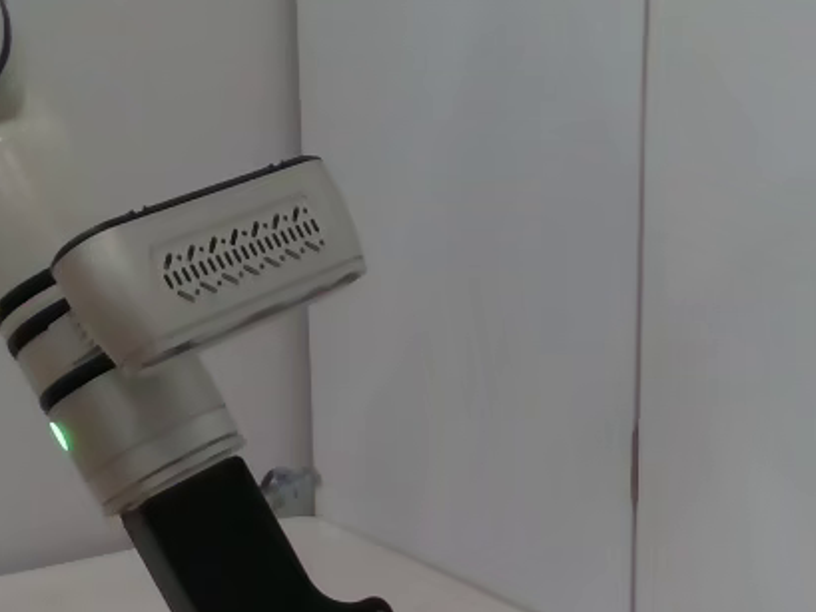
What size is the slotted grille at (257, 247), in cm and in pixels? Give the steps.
True size ~ 6.0 cm
Edge pixels: (163, 281), (319, 225)
Size in the image = sqrt((319 - 163)**2 + (281 - 225)**2) = 166 px
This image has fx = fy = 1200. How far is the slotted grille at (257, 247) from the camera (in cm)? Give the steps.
Distance = focal length * true size / size in the image = 1200 * 6.0 / 166 = 43.4 cm
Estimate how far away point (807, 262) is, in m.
0.635
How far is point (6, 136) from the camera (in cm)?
46.5
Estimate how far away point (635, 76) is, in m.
0.716
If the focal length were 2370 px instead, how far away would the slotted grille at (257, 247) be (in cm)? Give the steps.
Distance = focal length * true size / size in the image = 2370 * 6.0 / 166 = 85.7 cm
